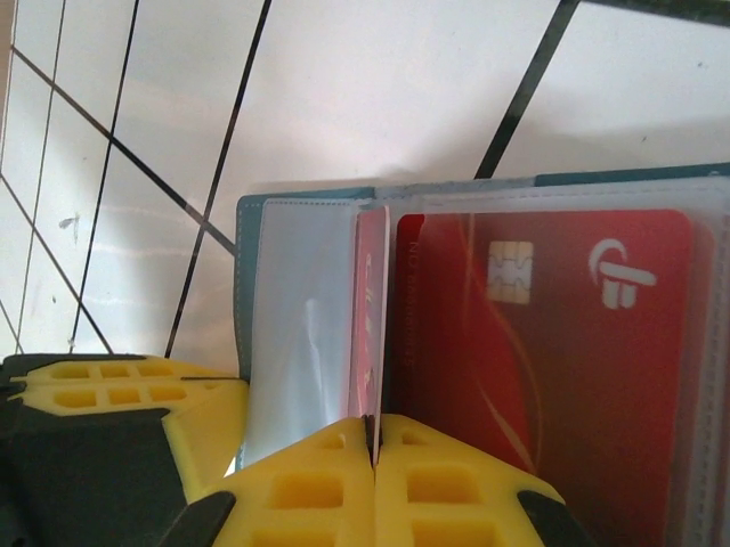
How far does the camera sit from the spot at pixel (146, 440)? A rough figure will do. 12 cm
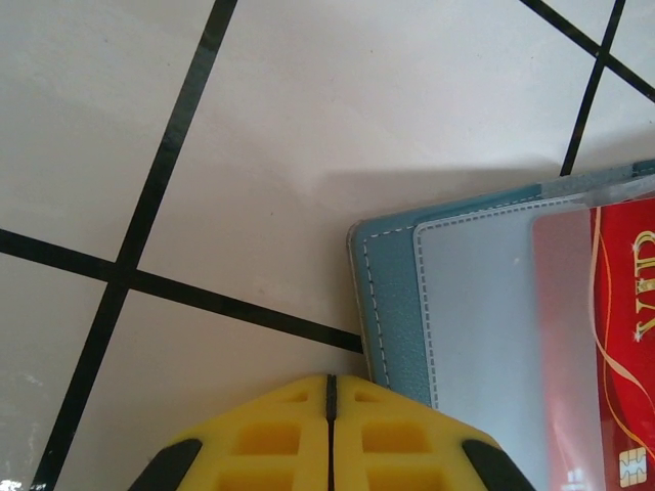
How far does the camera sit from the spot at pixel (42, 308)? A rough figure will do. 7 cm
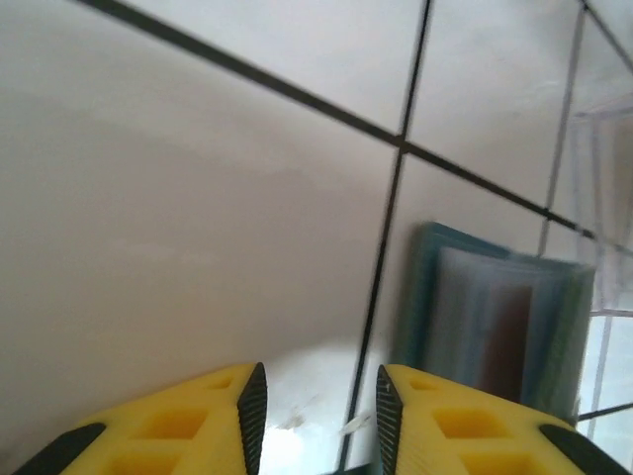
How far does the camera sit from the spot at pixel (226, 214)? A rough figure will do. 9 cm
